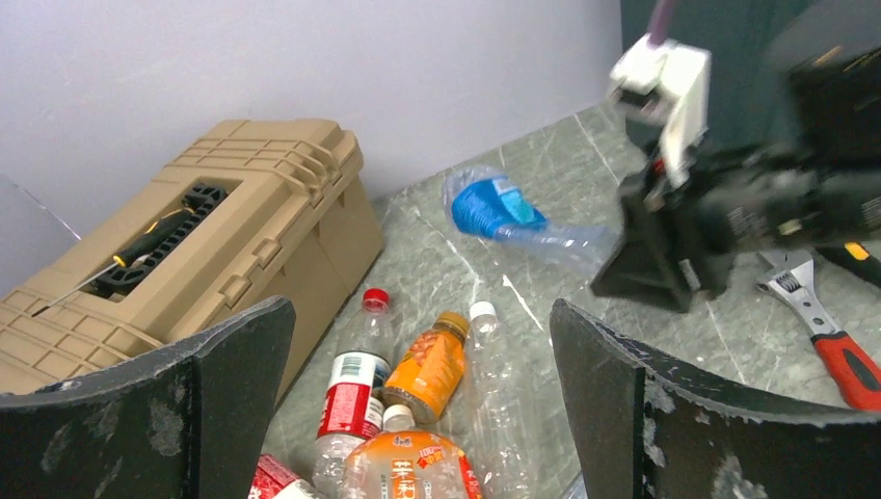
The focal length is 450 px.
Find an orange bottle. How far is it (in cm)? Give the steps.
Position in the image: (426, 376)
Opposite edges: (409, 350), (459, 381)
Apparent size = √((459 − 409)² + (381 − 350)²) = 59 px
True size ≈ 6.2 cm
Depth = focal length × true size ÷ apparent size = 450 × 6.2 ÷ 59 = 47.3 cm
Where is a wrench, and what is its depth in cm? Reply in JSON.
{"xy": [784, 283], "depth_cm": 45.8}
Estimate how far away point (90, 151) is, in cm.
59.4
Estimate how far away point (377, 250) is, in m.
0.654
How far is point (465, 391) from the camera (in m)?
0.452
